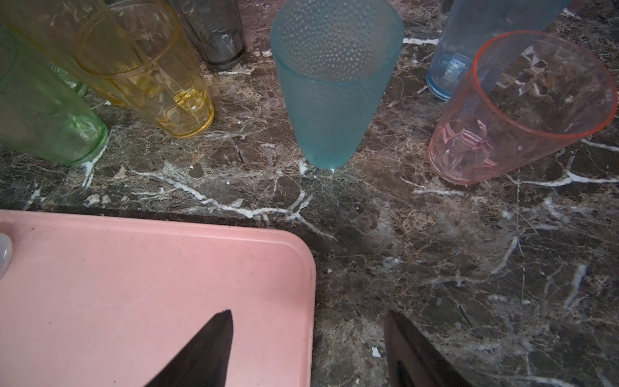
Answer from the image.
| distance from pixel column 245, row 329 to the salmon-pink tray at column 133, row 284 | 111 millimeters |
| the salmon-pink tray at column 133, row 284 distance to camera | 198 millimeters |
| range to pixel column 229, row 275 | 196 millimeters |
| larger camera distance pixel column 133, row 147 or pixel column 277, row 302 | Pixel column 133, row 147 |
